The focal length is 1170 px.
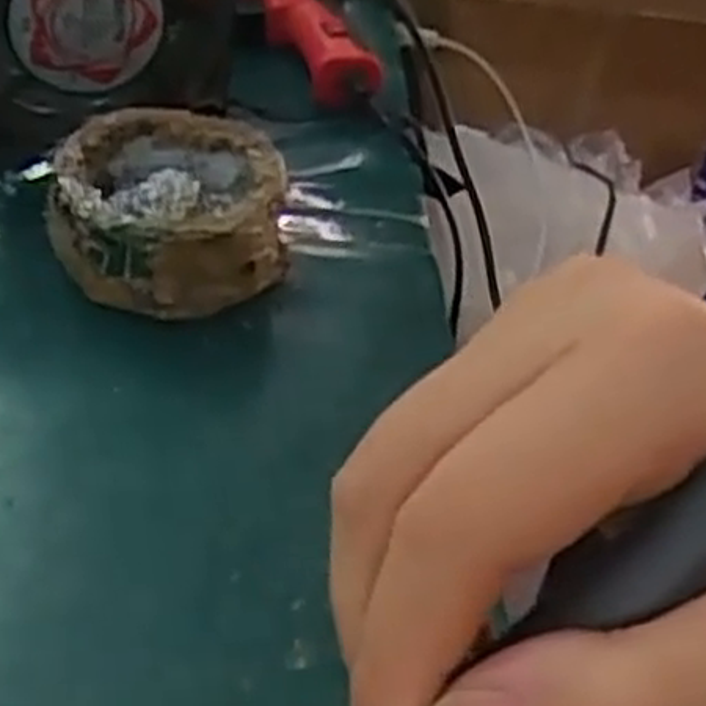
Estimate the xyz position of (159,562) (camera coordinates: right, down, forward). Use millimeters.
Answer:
(-54, 58, 323)

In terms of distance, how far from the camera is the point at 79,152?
16.31 inches

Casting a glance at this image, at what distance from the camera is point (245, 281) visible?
0.414 meters

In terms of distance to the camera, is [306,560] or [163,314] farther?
[163,314]

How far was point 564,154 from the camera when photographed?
2.954 ft

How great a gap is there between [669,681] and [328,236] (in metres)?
0.323

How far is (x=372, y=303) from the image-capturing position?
431 mm

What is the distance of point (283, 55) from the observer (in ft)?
1.892

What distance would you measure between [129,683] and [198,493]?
70mm

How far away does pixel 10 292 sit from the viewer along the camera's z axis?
411mm

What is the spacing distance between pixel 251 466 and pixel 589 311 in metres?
0.197

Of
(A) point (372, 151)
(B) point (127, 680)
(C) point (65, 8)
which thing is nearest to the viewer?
(B) point (127, 680)

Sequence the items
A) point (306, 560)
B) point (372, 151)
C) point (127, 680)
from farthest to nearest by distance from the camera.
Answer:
point (372, 151) → point (306, 560) → point (127, 680)

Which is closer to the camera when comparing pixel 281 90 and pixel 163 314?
pixel 163 314

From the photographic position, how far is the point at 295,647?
1.006 feet

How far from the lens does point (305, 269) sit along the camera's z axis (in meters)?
0.437

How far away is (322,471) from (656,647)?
0.206 meters

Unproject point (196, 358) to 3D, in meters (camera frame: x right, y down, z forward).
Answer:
(-0.053, 0.002, 0.394)

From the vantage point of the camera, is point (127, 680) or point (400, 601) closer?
point (400, 601)

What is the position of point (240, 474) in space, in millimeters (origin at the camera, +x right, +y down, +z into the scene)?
(-34, 37, 355)

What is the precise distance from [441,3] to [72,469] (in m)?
0.691

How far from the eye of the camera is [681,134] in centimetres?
105.2

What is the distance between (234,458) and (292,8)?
0.304 meters
